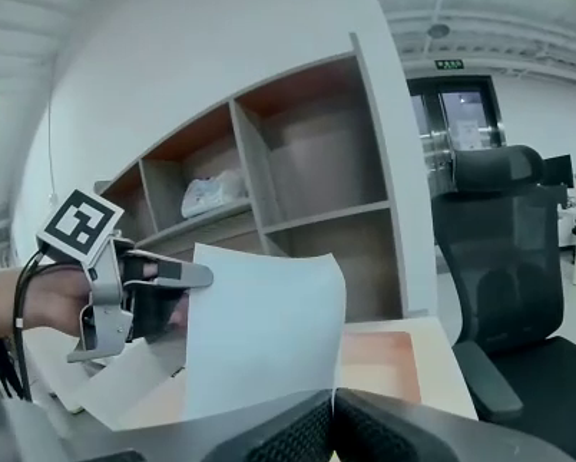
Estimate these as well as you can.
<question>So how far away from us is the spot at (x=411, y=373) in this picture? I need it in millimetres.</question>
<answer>Around 215 millimetres.</answer>
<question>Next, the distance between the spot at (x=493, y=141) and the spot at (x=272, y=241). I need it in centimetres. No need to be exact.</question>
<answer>Roughly 369 centimetres.</answer>
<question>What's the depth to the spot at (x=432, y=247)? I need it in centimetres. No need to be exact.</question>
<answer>I'd estimate 43 centimetres.</answer>
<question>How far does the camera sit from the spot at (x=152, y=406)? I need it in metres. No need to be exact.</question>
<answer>Roughly 0.29 metres from the viewpoint.</answer>
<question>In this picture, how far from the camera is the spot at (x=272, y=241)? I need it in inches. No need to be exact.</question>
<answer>It's about 18 inches away.</answer>
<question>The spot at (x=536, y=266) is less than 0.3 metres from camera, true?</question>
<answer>no</answer>
